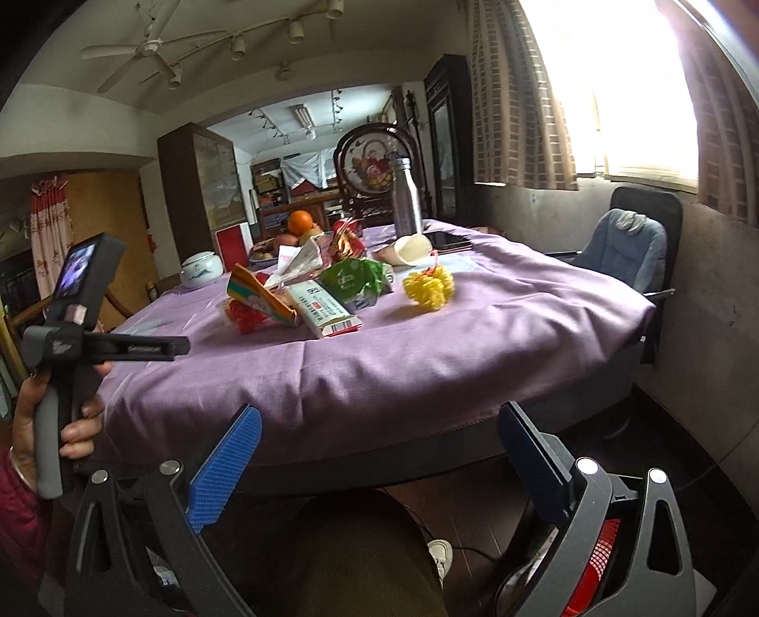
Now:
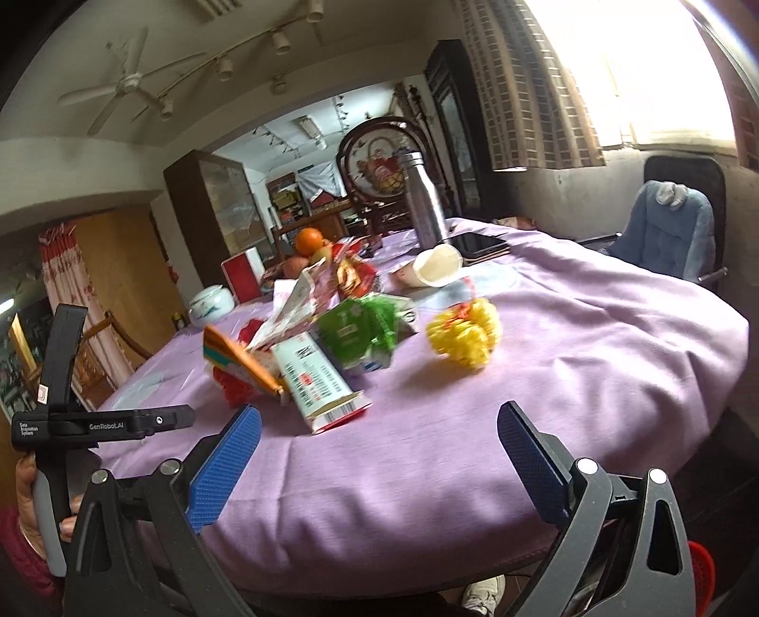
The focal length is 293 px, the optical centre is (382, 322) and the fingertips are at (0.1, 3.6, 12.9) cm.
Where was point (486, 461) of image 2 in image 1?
[439, 344]
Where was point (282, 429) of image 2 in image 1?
[294, 339]
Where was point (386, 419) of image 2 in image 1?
[374, 329]
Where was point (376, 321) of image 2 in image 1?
[370, 271]
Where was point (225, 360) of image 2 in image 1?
[247, 293]
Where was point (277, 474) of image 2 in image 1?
[297, 357]
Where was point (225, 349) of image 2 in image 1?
[250, 283]
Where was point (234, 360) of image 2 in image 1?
[255, 292]
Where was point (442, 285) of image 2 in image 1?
[415, 265]
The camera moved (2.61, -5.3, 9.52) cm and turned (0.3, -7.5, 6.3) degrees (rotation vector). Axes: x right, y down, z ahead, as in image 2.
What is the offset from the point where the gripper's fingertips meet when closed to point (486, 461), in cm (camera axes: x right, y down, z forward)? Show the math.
Same point in image 1: (439, 344)
Lens distortion: too large to triangulate
Depth ≈ 12.1 cm
Right of the camera ≈ 4.9 cm
Down from the camera ≈ 6.6 cm
From the fingertips = (right, down, depth) - fingertips = (4.9, 6.6, 12.1) - (0.1, 3.6, 12.9) = (4.8, 3.0, -0.8) cm
Would closing now pinch that exact spot? no
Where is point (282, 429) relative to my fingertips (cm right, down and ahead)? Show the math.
Same point in image 1: (294, 339)
Lens distortion: too large to triangulate
Depth ≈ 19.1 cm
Right of the camera ≈ -7.2 cm
Down from the camera ≈ 7.7 cm
From the fingertips = (right, down, depth) - fingertips = (-7.2, 7.7, 19.1) - (0.1, 3.6, 12.9) = (-7.3, 4.1, 6.2) cm
Would closing now pinch that exact spot? no
